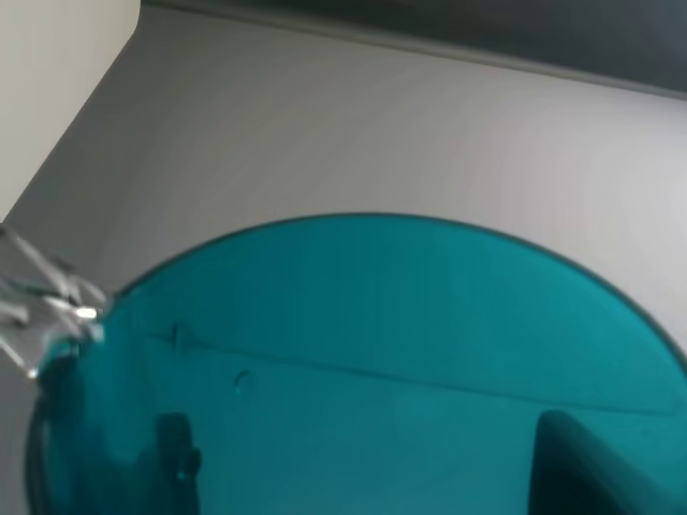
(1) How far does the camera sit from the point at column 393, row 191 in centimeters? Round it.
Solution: 60
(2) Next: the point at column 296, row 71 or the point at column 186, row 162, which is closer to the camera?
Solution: point at column 186, row 162
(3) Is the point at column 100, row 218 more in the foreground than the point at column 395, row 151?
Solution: Yes
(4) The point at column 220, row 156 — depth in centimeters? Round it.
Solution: 60
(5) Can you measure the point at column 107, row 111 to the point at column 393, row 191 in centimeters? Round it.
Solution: 28
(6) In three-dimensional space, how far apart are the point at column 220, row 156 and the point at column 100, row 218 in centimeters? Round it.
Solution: 12
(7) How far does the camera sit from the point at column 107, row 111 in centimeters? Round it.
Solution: 61
